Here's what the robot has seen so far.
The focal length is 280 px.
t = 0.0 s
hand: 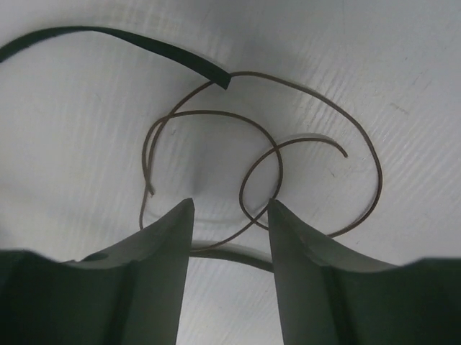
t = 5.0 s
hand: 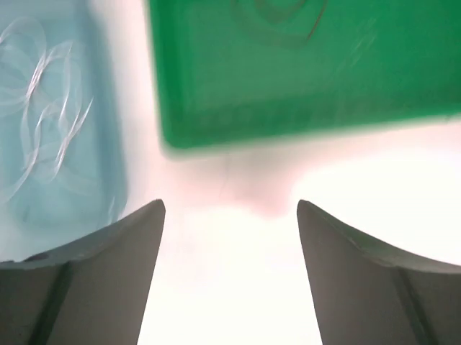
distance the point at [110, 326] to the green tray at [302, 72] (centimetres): 35
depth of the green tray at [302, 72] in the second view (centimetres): 36
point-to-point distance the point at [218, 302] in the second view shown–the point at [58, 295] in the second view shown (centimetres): 34
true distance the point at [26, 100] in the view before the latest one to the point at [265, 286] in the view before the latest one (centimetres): 17
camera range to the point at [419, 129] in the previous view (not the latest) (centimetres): 14
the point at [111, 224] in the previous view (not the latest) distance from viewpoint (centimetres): 17
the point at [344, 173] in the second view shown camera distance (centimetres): 36
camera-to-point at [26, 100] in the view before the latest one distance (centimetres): 14
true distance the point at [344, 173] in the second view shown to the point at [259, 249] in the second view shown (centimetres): 15
